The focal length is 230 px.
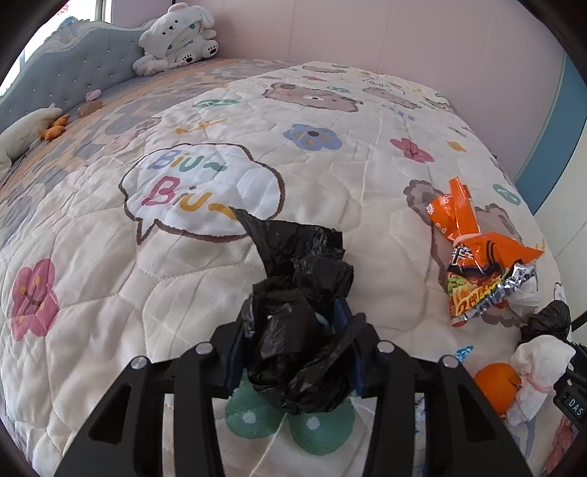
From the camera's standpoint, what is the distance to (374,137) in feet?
1.019

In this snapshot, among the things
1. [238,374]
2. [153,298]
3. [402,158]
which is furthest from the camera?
[402,158]

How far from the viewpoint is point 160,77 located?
2.726 feet

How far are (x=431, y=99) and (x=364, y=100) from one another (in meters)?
0.731

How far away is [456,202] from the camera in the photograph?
0.156 meters

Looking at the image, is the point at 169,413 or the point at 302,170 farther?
the point at 302,170

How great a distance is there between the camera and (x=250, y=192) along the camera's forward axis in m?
0.190

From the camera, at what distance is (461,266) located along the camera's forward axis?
0.475 ft

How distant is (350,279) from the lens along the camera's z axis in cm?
12.3

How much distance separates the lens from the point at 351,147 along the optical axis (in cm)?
27.1

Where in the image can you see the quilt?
(91, 293)

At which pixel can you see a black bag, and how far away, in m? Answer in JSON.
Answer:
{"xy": [297, 319], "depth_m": 0.090}

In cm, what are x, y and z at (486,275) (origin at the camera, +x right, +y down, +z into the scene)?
(13.6, 1.8, 11.6)

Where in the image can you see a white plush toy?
(176,33)

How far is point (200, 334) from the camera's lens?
0.115 m

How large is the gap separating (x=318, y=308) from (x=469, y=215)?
0.155 metres

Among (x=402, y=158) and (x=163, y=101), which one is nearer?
(x=402, y=158)

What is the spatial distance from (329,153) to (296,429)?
0.265 metres

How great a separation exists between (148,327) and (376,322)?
141 millimetres

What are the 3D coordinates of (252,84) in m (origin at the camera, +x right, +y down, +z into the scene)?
(-0.111, -0.441, 0.479)

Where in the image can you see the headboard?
[73, 76]
